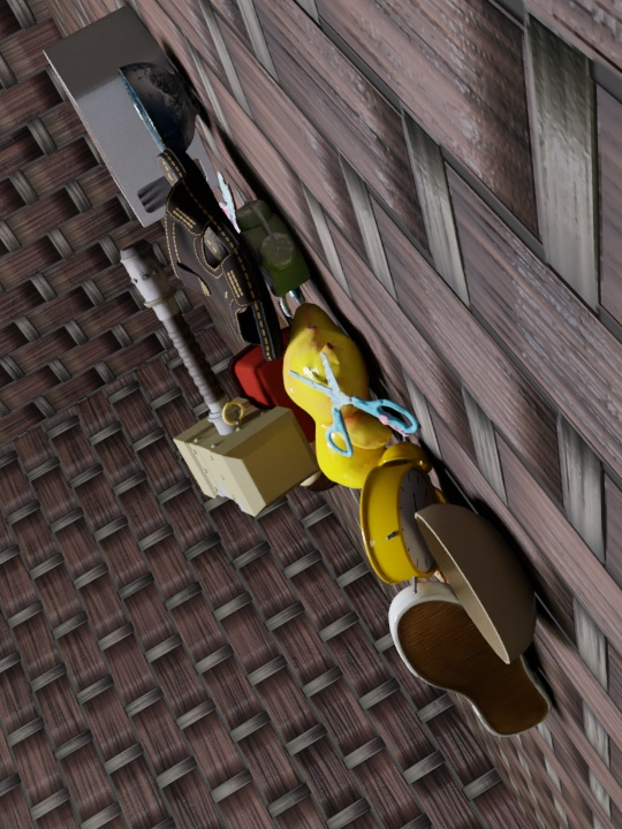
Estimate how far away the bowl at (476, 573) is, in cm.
92.3
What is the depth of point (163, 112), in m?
1.14
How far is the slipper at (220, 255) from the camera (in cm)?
109.6
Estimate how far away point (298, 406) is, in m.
1.48
